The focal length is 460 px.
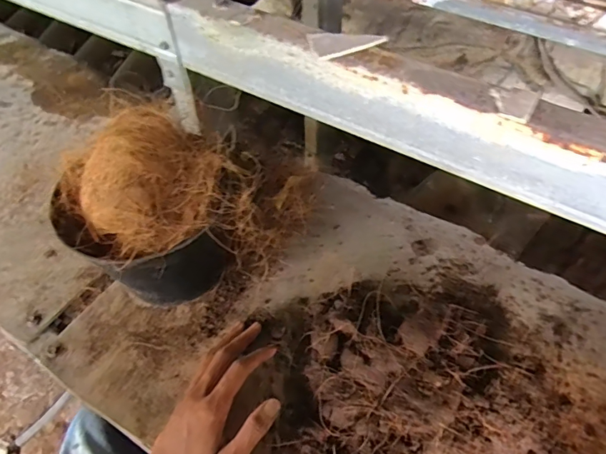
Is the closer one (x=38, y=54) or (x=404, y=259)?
(x=404, y=259)

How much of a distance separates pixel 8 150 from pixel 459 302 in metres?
0.67

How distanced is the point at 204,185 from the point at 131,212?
6.8 cm

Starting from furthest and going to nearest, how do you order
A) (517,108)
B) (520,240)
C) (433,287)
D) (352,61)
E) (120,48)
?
(120,48)
(520,240)
(433,287)
(352,61)
(517,108)

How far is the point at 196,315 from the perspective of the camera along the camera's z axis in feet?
1.68

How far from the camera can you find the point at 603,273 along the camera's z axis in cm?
86.4

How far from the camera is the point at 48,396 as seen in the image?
3.535 ft

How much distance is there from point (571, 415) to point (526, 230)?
1.404 feet

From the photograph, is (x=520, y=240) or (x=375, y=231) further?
(x=520, y=240)

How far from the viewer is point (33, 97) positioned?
0.77m

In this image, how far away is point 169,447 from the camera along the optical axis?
15.60 inches

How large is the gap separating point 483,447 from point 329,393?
0.14 m

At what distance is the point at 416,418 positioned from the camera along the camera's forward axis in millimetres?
398

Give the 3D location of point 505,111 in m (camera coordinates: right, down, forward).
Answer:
(0.149, -0.086, 0.335)

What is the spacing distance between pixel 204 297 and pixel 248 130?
2.384ft

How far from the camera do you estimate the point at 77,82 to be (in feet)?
2.56

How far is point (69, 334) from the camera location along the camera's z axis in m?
0.50

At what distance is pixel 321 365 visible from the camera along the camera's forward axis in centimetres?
43.9

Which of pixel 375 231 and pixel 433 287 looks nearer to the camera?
pixel 433 287

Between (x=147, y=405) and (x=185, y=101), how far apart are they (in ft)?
1.12

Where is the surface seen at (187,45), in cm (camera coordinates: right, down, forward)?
(-12.1, -19.1, 47.9)

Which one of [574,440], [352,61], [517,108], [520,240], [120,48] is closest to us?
[517,108]

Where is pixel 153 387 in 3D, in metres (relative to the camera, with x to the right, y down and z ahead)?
(-0.153, 0.164, 0.464)
